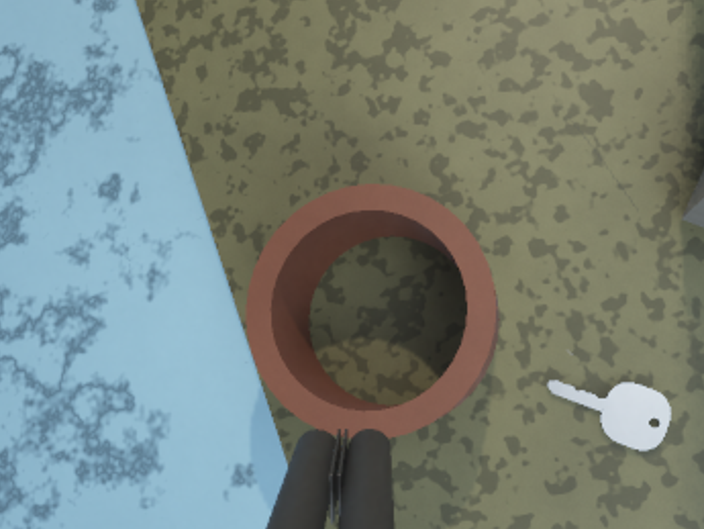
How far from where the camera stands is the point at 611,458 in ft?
0.829

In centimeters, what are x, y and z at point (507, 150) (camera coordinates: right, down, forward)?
(7.0, -5.1, 28.5)

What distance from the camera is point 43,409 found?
32.4 cm

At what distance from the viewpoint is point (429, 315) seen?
0.281 metres

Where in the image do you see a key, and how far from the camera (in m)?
(625, 411), 0.252 m

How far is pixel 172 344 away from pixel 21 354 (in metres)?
0.086

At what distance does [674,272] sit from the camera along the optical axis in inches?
10.18

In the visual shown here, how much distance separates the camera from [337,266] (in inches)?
11.63

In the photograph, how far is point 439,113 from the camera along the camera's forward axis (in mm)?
296

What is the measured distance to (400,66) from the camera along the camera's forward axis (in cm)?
30.4

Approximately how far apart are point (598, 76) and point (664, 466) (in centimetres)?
16.7

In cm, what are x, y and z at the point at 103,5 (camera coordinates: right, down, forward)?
(-13.6, -14.3, 35.8)

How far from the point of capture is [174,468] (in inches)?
11.88
